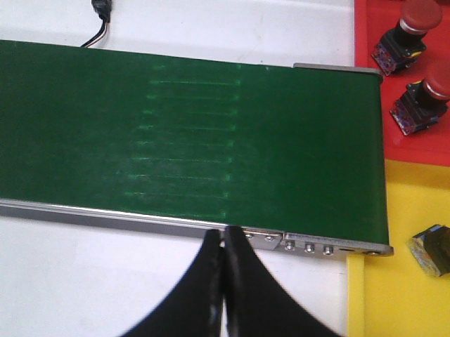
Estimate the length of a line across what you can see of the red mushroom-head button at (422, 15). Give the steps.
True size ≈ 3.6 cm
Opposite edges: (401, 15), (441, 15)
Size in the image = 441 - 401 = 40 px
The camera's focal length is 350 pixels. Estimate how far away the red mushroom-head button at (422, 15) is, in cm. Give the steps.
Depth = focal length · true size / size in the image = 350 · 3.6 / 40 = 31.5 cm
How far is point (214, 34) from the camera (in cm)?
41.3
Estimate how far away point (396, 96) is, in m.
0.374
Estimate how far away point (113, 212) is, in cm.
26.3
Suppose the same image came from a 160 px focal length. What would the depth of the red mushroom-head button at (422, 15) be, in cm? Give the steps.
Depth = focal length · true size / size in the image = 160 · 3.6 / 40 = 14.4 cm
